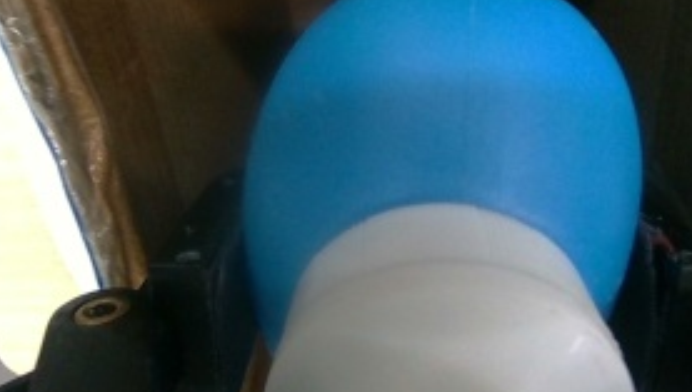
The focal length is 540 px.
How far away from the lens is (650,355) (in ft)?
0.24

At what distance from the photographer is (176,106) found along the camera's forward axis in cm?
10.6

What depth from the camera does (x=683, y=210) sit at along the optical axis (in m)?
0.07

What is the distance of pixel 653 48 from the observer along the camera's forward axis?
9.7cm

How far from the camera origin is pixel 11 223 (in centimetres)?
30.5

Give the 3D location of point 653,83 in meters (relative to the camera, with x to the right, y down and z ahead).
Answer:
(0.057, -0.021, 0.098)

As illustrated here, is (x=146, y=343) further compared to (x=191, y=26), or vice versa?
(x=191, y=26)

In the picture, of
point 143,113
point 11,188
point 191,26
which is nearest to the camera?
point 143,113

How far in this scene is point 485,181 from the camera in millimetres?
68

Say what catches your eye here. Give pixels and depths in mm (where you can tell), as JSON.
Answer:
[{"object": "bulb", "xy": [443, 121]}, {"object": "white cap", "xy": [448, 358], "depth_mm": 50}]

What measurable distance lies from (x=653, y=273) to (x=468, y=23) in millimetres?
42

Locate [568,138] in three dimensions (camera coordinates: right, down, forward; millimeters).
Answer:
(29, -7, 69)

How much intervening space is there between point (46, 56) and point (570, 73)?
67 millimetres

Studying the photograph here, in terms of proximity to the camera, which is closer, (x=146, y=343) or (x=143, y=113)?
(x=146, y=343)

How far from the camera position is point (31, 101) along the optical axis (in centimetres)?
7.0

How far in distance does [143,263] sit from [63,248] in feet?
0.89

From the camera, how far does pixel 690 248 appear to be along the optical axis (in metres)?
0.07

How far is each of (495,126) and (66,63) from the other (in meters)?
0.06
